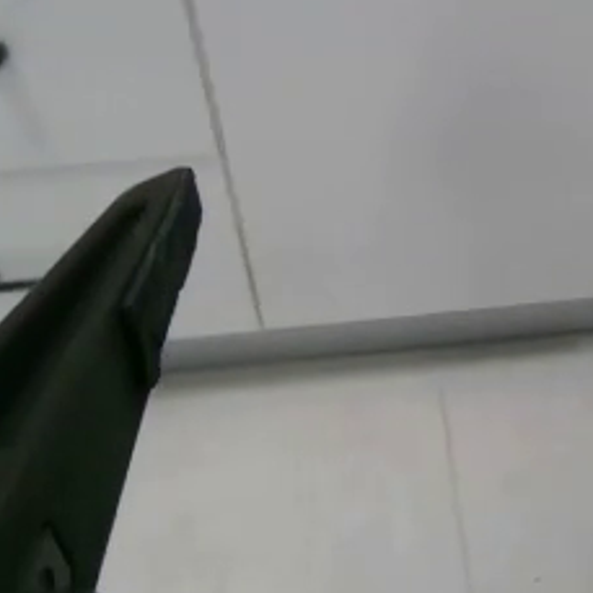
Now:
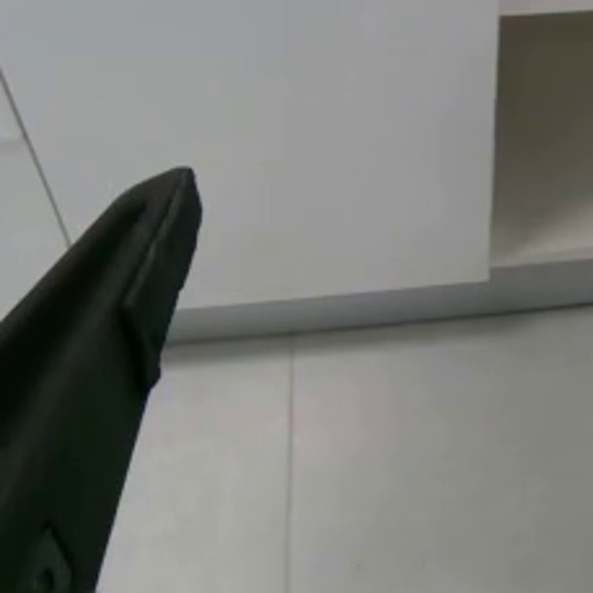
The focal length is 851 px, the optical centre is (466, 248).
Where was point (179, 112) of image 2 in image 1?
[378, 126]
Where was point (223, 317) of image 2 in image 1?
[378, 329]
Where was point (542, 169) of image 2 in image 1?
out of view
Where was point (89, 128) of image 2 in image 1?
[287, 141]
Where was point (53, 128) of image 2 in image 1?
[252, 142]
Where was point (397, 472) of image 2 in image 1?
[565, 483]
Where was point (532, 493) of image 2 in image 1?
out of view
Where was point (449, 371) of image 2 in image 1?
out of view
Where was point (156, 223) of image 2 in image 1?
on the gripper
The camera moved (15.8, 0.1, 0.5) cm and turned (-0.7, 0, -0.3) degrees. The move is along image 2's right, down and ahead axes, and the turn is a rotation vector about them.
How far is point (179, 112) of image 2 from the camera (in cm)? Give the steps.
In image 1: (378, 126)
Lens distortion: small
Without the rotation = (378, 126) rotated by (0.7, 0, 0.3) degrees = (379, 115)
Shift in x = 379 − 179 = 200 px
Pixels from centre = 379 − 466 = -87 px
Depth = (focal length × move right − pixels from centre × move ahead) ÷ shift = (851 × 15.8 − (-87) × 0.5) ÷ 200 = (13445.8 − (-43.5)) ÷ 200 = 13489.3 ÷ 200 = 67.4 cm
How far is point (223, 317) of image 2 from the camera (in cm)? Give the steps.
In image 1: (378, 329)
Lens distortion: small
Without the rotation = (378, 329) rotated by (0.7, 0, 0.3) degrees = (378, 318)
Shift in x = 378 − 223 = 155 px
Pixels from centre = 378 − 466 = -88 px
Depth = (focal length × move right − pixels from centre × move ahead) ÷ shift = (851 × 15.8 − (-88) × 0.5) ÷ 155 = (13445.8 − (-44)) ÷ 155 = 13489.8 ÷ 155 = 87.0 cm
